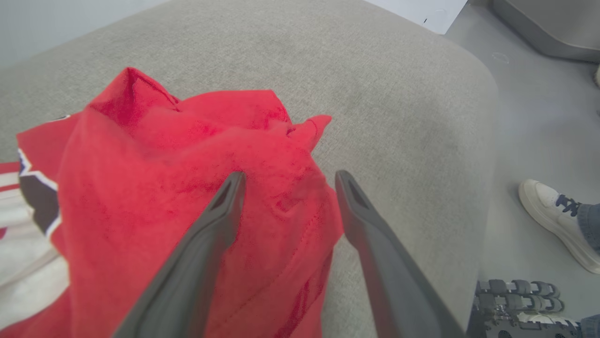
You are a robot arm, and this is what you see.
Prompt: Estimate the camera's range to the spot at pixel (243, 73). Tell me briefly.
Response: Approximately 8.8 inches.

Prompt: Which is more close to camera, the spot at pixel (462, 152) or the spot at pixel (373, 173)? Answer in a sentence.
Response: The spot at pixel (373, 173) is the nearer one.

Prompt: Tell me how far into the scene the spot at pixel (359, 115) sits, measured from the camera. Tell me briefly.
Response: Estimated at 8.7 inches.

Prompt: How far off is the spot at pixel (185, 325) from whoever took this picture? Answer in a sentence.
Response: The camera is 2.1 inches from the spot at pixel (185, 325).

Prompt: What depth would a depth sensor at the camera report for the spot at pixel (348, 98)? Tell me briefly.
Response: Maybe 9.1 inches.

Prompt: Estimate the distance from the camera to the spot at pixel (460, 119). Tell me briefly.
Response: Depth: 10.1 inches.

